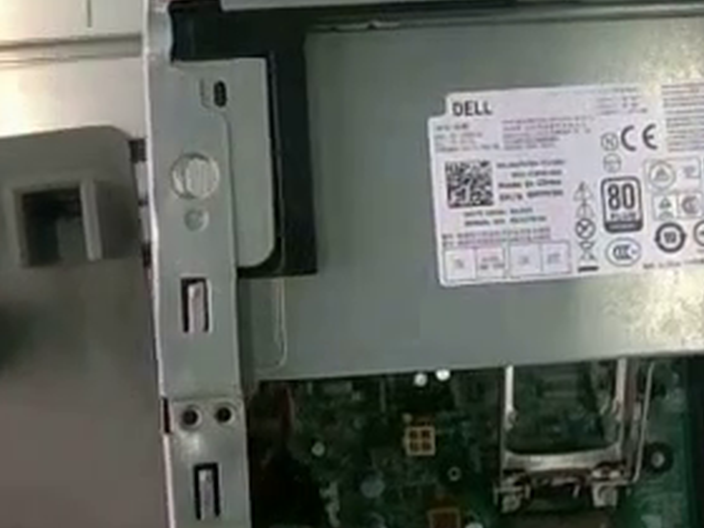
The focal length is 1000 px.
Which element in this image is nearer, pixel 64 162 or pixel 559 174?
pixel 559 174

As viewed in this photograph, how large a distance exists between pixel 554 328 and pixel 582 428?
0.159 metres

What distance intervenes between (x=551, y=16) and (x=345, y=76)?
48 mm

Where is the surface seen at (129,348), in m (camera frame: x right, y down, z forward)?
(-0.083, 0.031, 0.367)

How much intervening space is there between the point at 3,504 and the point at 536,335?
227 mm

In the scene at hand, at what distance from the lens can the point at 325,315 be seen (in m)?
0.221

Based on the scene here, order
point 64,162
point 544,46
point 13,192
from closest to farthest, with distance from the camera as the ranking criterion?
1. point 544,46
2. point 13,192
3. point 64,162

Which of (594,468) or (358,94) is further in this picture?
(594,468)

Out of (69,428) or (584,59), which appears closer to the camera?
(584,59)

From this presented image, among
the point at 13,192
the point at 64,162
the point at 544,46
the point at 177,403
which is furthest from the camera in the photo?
the point at 64,162

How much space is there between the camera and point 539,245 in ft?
0.743

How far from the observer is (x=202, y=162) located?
204 millimetres

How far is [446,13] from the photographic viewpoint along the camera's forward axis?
0.219 m

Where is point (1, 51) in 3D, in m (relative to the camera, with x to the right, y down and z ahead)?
(-0.133, -0.080, 0.363)

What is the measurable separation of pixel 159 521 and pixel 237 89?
0.215m

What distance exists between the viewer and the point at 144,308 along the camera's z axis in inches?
14.46

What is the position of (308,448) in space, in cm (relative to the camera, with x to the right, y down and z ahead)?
(-1.6, 6.5, 36.0)

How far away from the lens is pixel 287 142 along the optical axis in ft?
0.682

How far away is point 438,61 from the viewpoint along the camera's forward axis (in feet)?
0.728

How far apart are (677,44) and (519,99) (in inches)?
1.50

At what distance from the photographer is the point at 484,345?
22.6 centimetres

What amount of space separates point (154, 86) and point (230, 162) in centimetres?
2.2

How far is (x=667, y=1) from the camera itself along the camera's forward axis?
22.5 cm
